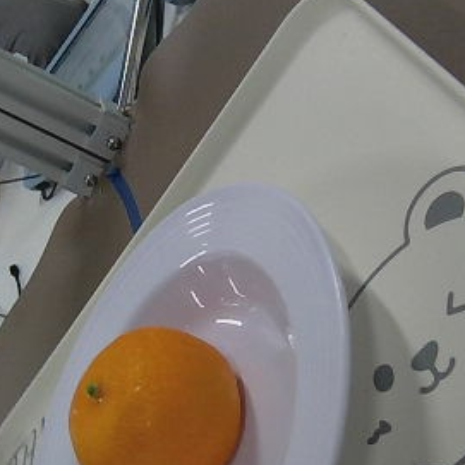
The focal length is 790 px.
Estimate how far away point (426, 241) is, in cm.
28.2
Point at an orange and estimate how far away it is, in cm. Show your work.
Position in the image: (157, 405)
Edges: (77, 390), (238, 444)
Size in pixels = √((238 − 77)² + (444 − 390)²) = 170 px
True size ≈ 7.0 cm
Depth = focal length × true size / size in pixels = 790 × 7.0 / 170 = 32.5 cm
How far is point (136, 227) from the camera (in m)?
0.50
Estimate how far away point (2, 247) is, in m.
1.14
